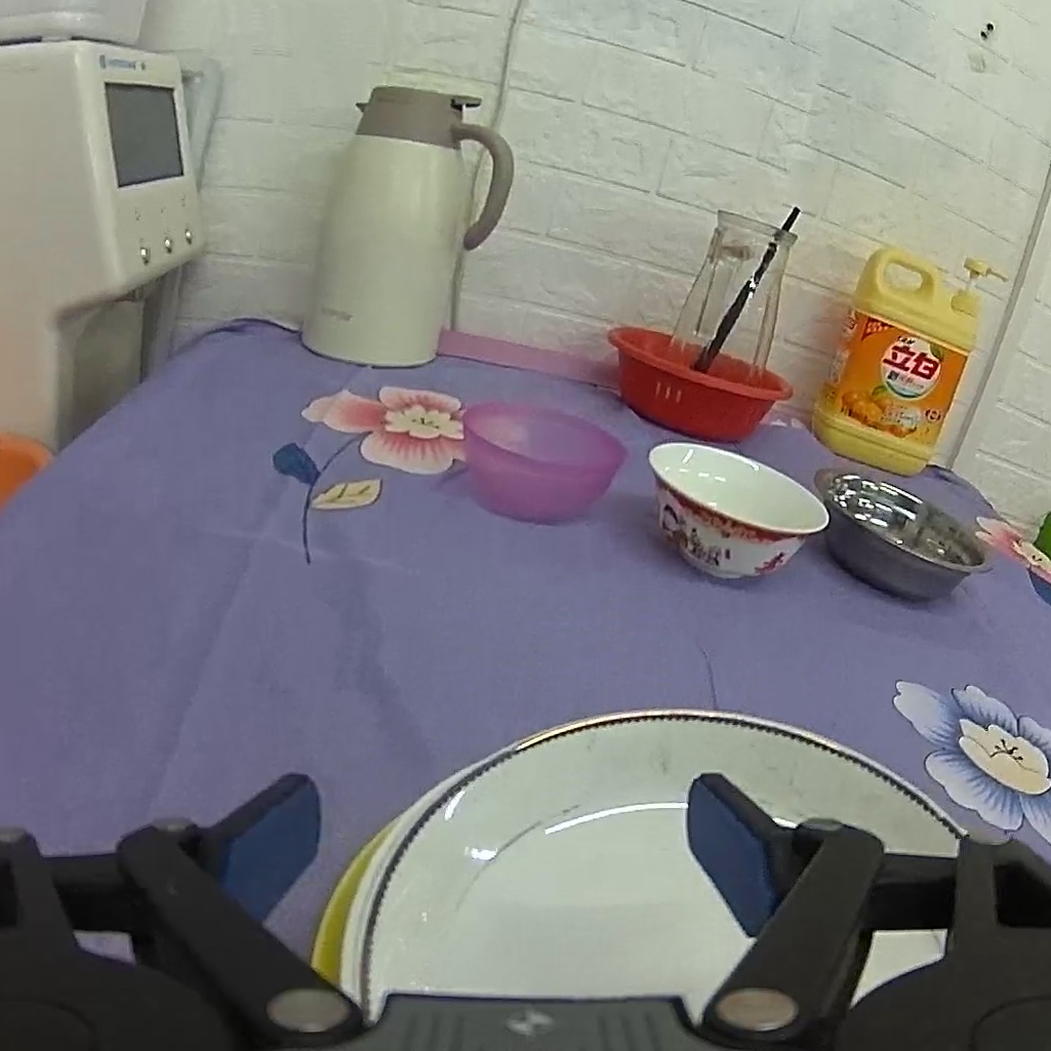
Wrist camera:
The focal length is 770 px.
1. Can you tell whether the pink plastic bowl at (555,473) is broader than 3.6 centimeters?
Yes.
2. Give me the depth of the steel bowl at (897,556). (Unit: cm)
Roughly 45.7 centimeters from the viewpoint.
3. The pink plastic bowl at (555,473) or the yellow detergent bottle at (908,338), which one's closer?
That would be the pink plastic bowl.
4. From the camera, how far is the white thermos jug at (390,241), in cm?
Roughly 60.0 centimeters.
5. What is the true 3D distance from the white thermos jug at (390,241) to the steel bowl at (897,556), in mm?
Somewhere around 479 millimeters.
